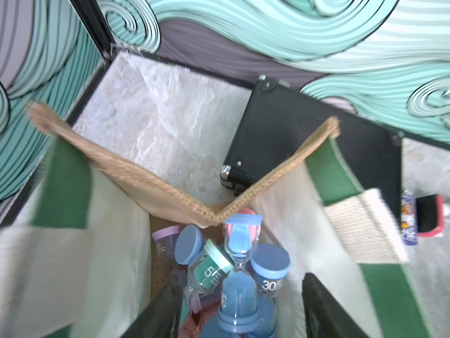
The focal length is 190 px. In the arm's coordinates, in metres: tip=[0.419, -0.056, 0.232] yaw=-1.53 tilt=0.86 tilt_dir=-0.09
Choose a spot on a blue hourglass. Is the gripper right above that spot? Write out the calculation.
Blue hourglass: at (238, 291)
Going straight down, the gripper lands at: (226, 266)
Gap right in the image ≈ 0.011 m
Gap up in the image ≈ -0.019 m
Image right, in the arm's axes = (cos(yaw), sin(yaw)) = (cos(-1.53), sin(-1.53)) = (0.041, -0.999)
Image up, in the arm's axes = (-sin(yaw), cos(yaw)) = (0.999, 0.041)
Move = gap right × image right + gap up × image up = 0.011 × (0.041, -0.999) + (-0.019) × (0.999, 0.041) = (-0.019, -0.012) m
New position = tip + move = (0.419, -0.056) + (-0.019, -0.012) = (0.400, -0.068) m
Length of the move = √((-0.019)² + (-0.012)²) = 0.022 m
Lined up (within 0.02 m)? 0.022 ≥ 0.02, so no
